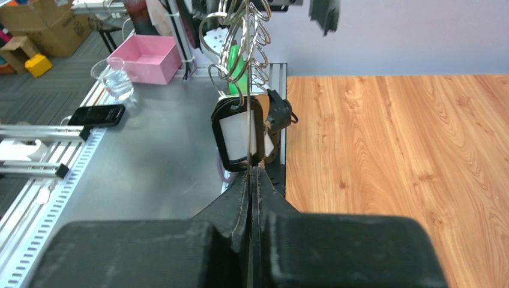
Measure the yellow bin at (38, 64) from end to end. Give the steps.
Physical size ≈ 18.1 cm
Edge pixels: (29, 71), (46, 58)
Apparent size = √((46 - 29)² + (71 - 58)²) = 21 px
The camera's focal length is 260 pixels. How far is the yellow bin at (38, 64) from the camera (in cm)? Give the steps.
Distance from the camera = focal length · physical size / apparent size = 260 · 18.1 / 21 = 224.1 cm
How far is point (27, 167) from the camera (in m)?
0.592
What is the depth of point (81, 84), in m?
2.178
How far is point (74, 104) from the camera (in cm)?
202.8
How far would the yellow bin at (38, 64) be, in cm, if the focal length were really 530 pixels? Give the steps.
Distance from the camera = focal length · physical size / apparent size = 530 · 18.1 / 21 = 456.8 cm
